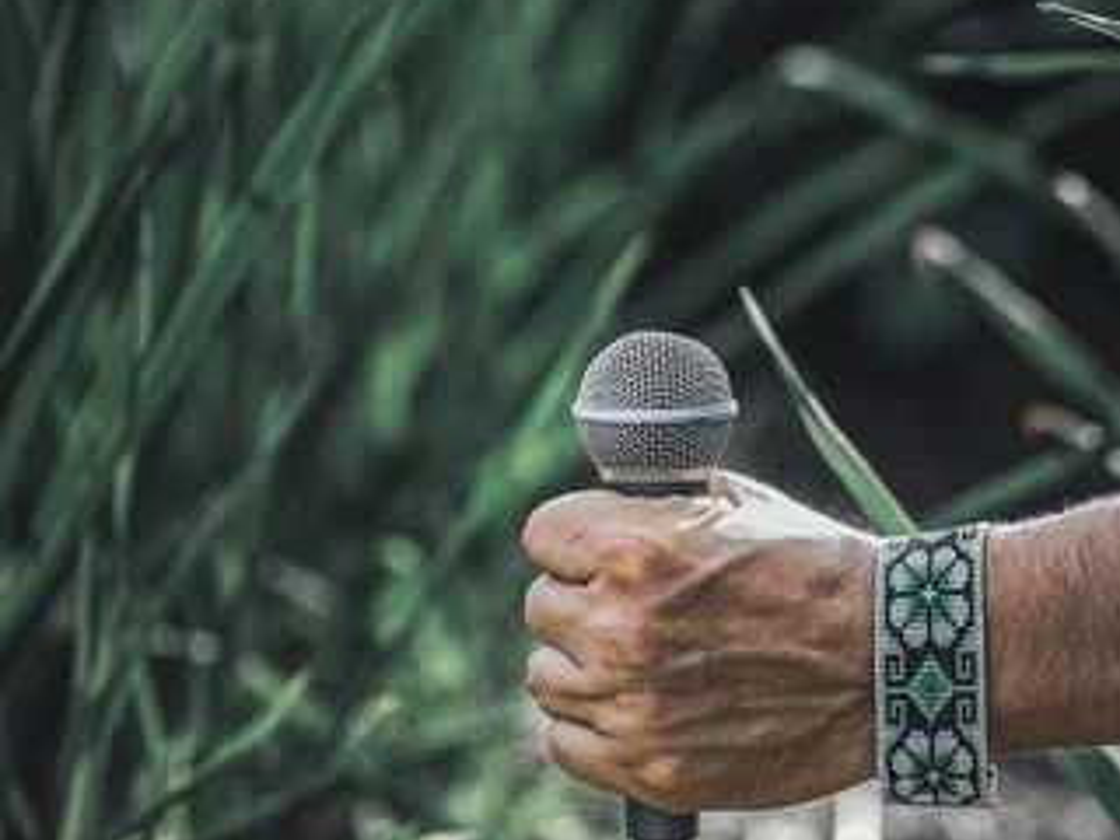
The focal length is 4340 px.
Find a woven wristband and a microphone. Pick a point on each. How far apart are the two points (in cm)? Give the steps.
Woven wristband: at (932, 670), depth ≈ 137.0 cm
Microphone: at (659, 453), depth ≈ 136.8 cm
Gap across the image ≈ 11.0 cm
Depth gap = 137.0 - 136.8 = 0.2 cm
Total distance = sqrt(gap across the image^2 + depth gap^2) = sqrt(11.0^2 + 0.2^2) = 11.0 cm
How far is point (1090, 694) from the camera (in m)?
1.358
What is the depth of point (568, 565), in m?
1.401
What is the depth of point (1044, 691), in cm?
136.1
